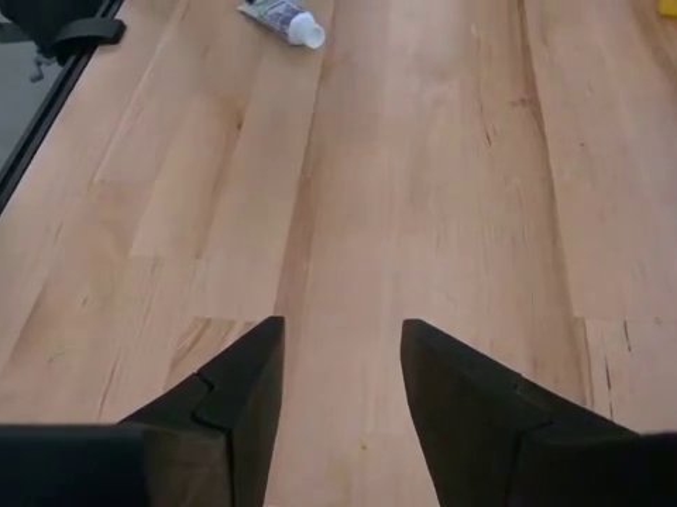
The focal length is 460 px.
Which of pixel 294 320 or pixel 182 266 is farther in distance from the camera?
pixel 182 266

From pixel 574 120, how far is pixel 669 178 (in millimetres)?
57

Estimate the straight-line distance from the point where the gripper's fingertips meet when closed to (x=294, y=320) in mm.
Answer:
118

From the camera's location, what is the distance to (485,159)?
0.26 meters

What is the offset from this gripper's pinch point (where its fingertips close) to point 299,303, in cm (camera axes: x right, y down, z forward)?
(-2.3, 0.6, 11.9)

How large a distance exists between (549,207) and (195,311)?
190 mm

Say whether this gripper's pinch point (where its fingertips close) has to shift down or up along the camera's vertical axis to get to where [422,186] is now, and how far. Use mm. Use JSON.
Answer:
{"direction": "up", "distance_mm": 56}

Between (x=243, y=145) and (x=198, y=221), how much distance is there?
0.200ft

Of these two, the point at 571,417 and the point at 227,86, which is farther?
the point at 227,86

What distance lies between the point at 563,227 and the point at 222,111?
0.722ft

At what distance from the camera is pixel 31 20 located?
15.12 inches

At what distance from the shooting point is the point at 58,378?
21.9cm

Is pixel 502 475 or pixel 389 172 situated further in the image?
pixel 389 172

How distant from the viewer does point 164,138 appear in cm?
30.0

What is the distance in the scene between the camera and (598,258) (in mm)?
226

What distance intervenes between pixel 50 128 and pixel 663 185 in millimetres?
388

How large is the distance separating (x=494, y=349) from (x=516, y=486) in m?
0.15

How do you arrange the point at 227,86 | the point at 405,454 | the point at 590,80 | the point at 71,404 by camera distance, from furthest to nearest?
1. the point at 227,86
2. the point at 590,80
3. the point at 71,404
4. the point at 405,454

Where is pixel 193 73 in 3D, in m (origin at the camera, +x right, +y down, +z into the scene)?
(-0.107, -0.133, 0.333)

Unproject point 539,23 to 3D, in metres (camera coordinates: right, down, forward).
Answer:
(0.135, -0.156, 0.319)

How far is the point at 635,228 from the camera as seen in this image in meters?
0.23

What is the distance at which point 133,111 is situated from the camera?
31.8 centimetres

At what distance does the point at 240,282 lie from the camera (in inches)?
9.36

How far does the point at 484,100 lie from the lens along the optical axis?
0.29 meters

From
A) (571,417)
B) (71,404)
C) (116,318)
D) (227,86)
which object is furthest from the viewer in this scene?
(227,86)

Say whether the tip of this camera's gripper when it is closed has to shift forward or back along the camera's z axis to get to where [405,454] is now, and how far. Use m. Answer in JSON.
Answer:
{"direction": "forward", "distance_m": 0.079}

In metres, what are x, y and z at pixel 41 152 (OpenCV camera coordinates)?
(-0.208, -0.071, 0.307)
